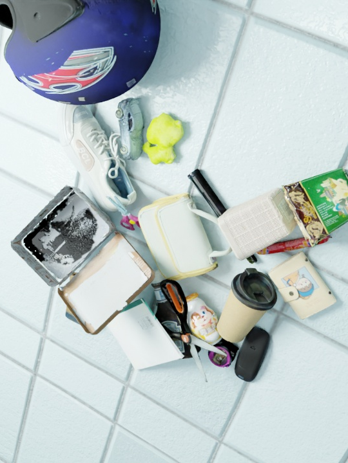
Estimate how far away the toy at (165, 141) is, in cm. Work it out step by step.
Edges: (170, 114), (153, 163)
Real span across the line of sight: about 10.0 cm
Span in the image = sqrt((170 - 153)^2 + (163 - 114)^2) = 52 px
Focal length: about 590 px
Distance = focal length * real span / span in the image = 590 * 10.0 / 52 = 113.5 cm
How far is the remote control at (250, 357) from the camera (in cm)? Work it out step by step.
Edges: (262, 329), (240, 379)
Real span across the line of sight: about 11.2 cm
Span in the image = sqrt((262 - 240)^2 + (379 - 329)^2) = 55 px
Distance = focal length * real span / span in the image = 590 * 11.2 / 55 = 120.1 cm
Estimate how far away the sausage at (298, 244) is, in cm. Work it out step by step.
Edges: (258, 251), (330, 237)
Real span across the line of sight: about 13.5 cm
Span in the image = sqrt((330 - 258)^2 + (251 - 237)^2) = 73 px
Distance = focal length * real span / span in the image = 590 * 13.5 / 73 = 109.1 cm
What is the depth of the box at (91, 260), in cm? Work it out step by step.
Edges: (40, 210), (125, 307)
Real span across the line of sight: about 25.6 cm
Span in the image = sqrt((125 - 40)^2 + (307 - 210)^2) = 129 px
Distance = focal length * real span / span in the image = 590 * 25.6 / 129 = 117.1 cm
